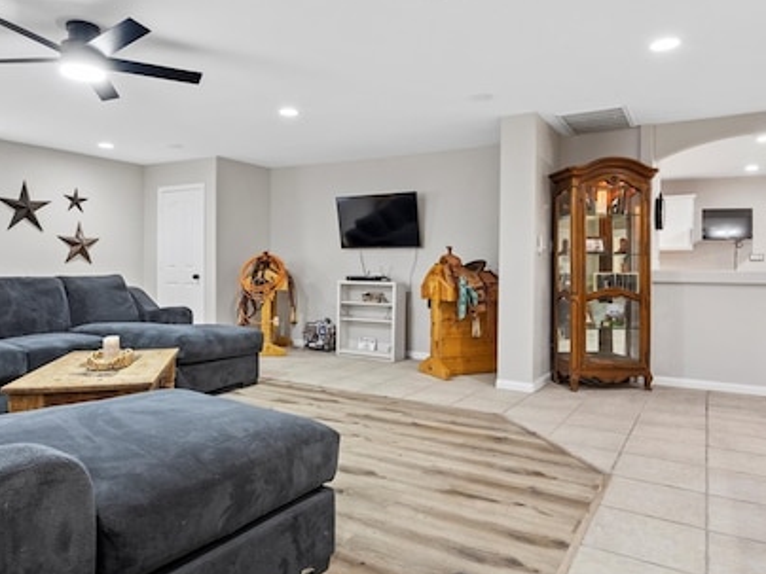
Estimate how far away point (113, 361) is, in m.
3.226
